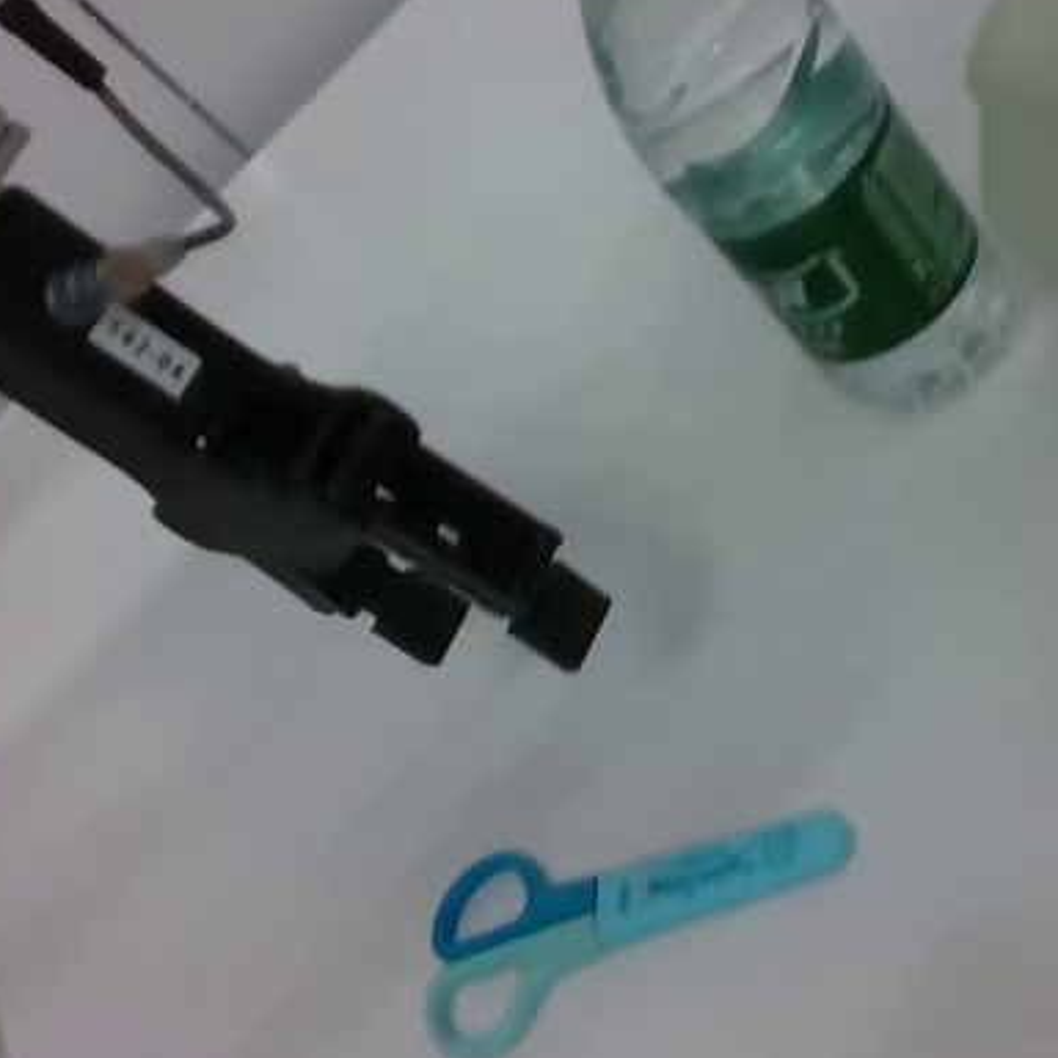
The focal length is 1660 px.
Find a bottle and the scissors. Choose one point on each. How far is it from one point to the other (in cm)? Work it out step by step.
Bottle: pixel (781, 166), depth: about 39.0 cm
Scissors: pixel (618, 918), depth: about 40.1 cm
Offset in the image plane: about 18.3 cm
Depth offset = 40.1 - 39.0 = 1.1 cm
Total distance = sqrt(offset in the image plane^2 + depth offset^2) = sqrt(18.3^2 + 1.1^2) = 18.3 cm
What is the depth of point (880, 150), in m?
0.400
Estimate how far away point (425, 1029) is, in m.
0.426
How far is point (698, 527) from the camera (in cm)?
47.8
